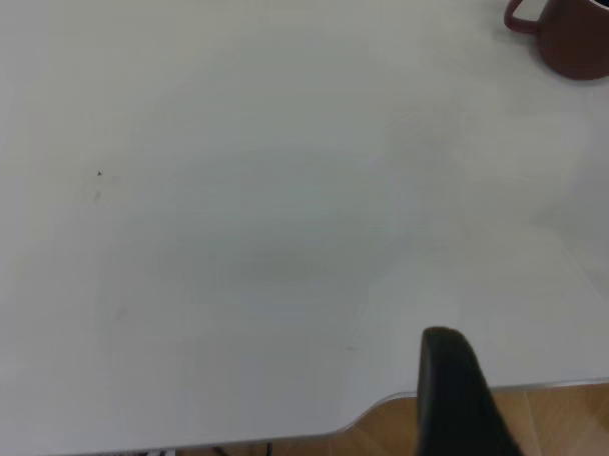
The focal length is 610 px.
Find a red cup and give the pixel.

column 580, row 34

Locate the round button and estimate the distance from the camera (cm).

Round button not visible.

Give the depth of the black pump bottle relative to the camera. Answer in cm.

Can't see any black pump bottle.

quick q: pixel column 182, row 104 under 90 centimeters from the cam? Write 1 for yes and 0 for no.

1

